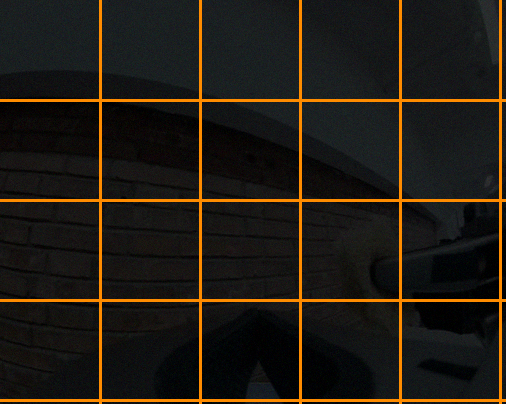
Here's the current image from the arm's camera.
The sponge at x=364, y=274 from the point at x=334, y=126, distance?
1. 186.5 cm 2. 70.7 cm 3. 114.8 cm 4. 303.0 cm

2. 70.7 cm

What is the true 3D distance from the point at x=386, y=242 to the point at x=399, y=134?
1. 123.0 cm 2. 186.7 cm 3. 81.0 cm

2. 186.7 cm

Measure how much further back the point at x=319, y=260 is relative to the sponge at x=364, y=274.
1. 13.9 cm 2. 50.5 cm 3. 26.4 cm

2. 50.5 cm

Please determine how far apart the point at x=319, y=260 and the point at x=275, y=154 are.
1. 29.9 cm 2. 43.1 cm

2. 43.1 cm

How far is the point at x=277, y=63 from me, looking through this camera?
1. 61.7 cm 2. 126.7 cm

1. 61.7 cm

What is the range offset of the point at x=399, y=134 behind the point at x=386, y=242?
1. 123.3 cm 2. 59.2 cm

1. 123.3 cm

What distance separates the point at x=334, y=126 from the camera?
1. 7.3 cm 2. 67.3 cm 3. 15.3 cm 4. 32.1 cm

2. 67.3 cm

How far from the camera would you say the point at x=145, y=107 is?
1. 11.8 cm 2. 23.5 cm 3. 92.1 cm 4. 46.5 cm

4. 46.5 cm

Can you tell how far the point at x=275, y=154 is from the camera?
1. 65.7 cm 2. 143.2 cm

1. 65.7 cm

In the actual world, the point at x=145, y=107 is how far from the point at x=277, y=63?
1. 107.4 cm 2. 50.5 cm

2. 50.5 cm

